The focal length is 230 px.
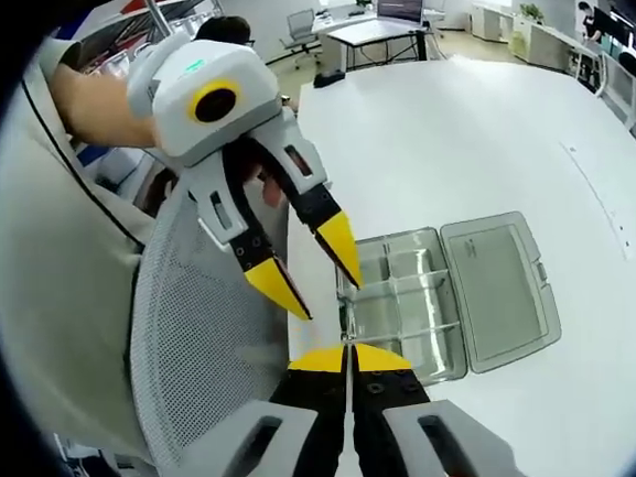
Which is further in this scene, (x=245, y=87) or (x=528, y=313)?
(x=528, y=313)

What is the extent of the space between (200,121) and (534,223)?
38.6cm

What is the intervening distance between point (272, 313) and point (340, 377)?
264 millimetres

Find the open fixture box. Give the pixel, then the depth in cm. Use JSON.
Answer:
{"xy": [411, 304], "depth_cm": 24.3}

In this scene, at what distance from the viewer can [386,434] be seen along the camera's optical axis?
0.150ft

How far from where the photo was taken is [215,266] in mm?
294

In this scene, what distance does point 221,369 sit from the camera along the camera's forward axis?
0.247 metres

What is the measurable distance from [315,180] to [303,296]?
189 mm

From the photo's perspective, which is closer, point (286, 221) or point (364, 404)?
point (364, 404)

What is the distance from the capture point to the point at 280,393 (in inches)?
2.61

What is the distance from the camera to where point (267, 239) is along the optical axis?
0.461 feet

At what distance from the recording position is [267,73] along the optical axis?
10.1 centimetres

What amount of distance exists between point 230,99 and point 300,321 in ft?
0.831

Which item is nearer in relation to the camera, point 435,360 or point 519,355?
point 519,355

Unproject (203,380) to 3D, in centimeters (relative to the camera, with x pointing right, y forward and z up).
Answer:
(-14.5, 22.1, -17.1)

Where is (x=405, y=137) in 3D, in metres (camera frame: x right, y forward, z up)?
(0.154, 0.374, 0.186)

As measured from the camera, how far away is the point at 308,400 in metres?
0.062

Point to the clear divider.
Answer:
[347, 324]

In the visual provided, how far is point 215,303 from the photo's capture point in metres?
0.279
